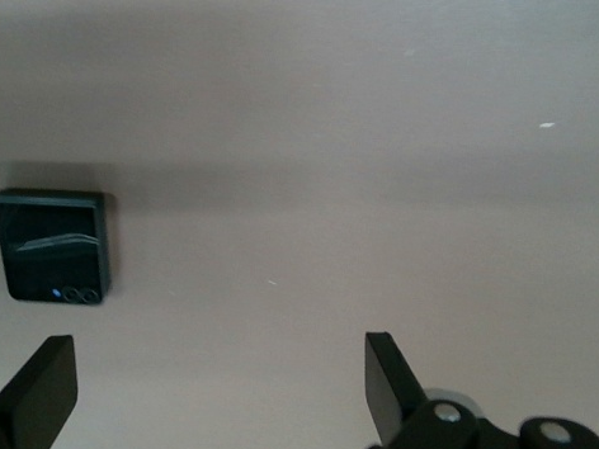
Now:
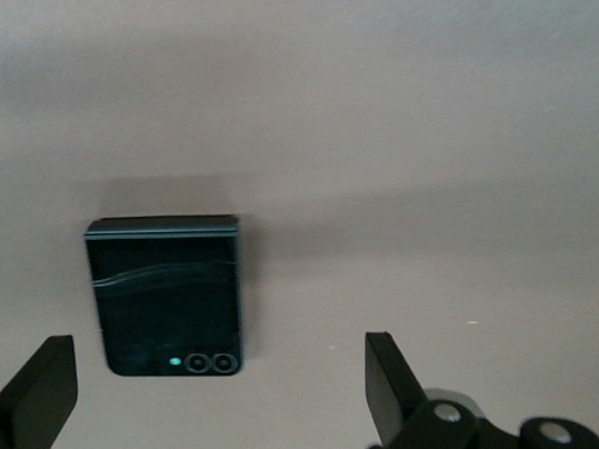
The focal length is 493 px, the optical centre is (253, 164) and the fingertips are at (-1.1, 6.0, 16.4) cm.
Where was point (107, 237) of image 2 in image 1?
[8, 202]
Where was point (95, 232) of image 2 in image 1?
[0, 197]
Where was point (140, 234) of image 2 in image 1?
[29, 201]
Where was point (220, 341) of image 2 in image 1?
[87, 280]
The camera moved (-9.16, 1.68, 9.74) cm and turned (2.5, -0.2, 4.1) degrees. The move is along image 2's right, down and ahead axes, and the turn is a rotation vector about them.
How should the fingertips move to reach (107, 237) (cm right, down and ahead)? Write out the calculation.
Match in image 1: (8, 202)
Lens distortion: small
Without the rotation = (8, 202) rotated by (-2.5, 0.2, -4.1) degrees = (13, 241)
Parallax in x = 13 - 107 = -94 px
Pixels from centre = 13 - 253 = -240 px
Depth = (focal length * move right - pixels from centre * move ahead) / parallax = (493 * (-9.16) - (-240) * 9.74) / (-94) = (-4515.88 - (-2337.6)) / (-94) = -2178.28 / (-94) = 23.2 cm
Right of the camera = (x - centre x) * depth / focal length = (107 - 253) * 23.2 / 493 = -6.9 cm
Down from the camera = (y - centre y) * depth / focal length = (237 - 164) * 23.2 / 493 = 3.4 cm
From the fingertips = (right, down, depth) - fingertips = (-6.9, 3.4, 23.2) - (-1.1, 6.0, 16.4) = (-5.8, -2.6, 6.8) cm
Between the fingers? no
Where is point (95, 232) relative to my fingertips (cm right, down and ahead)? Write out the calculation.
Match in image 1: (0, 197)
Lens distortion: small
Without the rotation = (0, 197) rotated by (-2.5, 0.2, -4.1) degrees = (5, 237)
Parallax in x = 5 - 95 = -90 px
Pixels from centre = 5 - 253 = -248 px
Depth = (focal length * move right - pixels from centre * move ahead) / parallax = (493 * (-9.16) - (-248) * 9.74) / (-90) = (-4515.88 - (-2415.52)) / (-90) = -2100.36 / (-90) = 23.3 cm
Right of the camera = (x - centre x) * depth / focal length = (95 - 253) * 23.3 / 493 = -7.5 cm
Down from the camera = (y - centre y) * depth / focal length = (232 - 164) * 23.3 / 493 = 3.2 cm
From the fingertips = (right, down, depth) - fingertips = (-7.5, 3.2, 23.3) - (-1.1, 6.0, 16.4) = (-6.4, -2.8, 6.9) cm
Between the fingers? no
